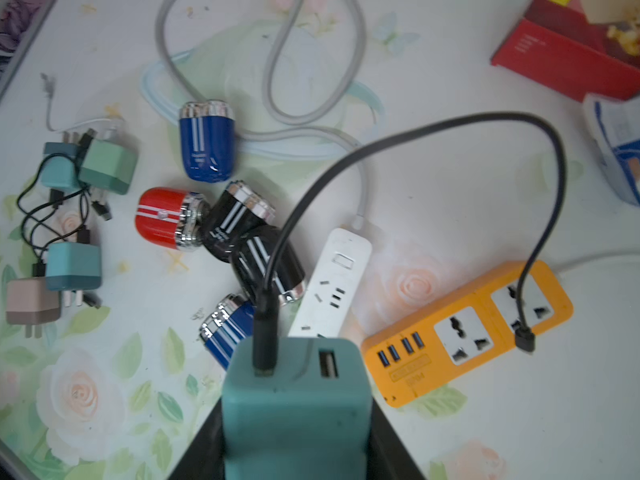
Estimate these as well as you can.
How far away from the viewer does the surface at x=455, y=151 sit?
approx. 27.6 centimeters
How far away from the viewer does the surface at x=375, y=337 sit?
approx. 25.2 centimeters
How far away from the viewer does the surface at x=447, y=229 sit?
approx. 26.8 centimeters
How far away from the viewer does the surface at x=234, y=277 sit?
approx. 27.3 centimeters
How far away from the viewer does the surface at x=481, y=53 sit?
approx. 28.5 centimeters
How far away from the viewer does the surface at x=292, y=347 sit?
approx. 8.2 centimeters
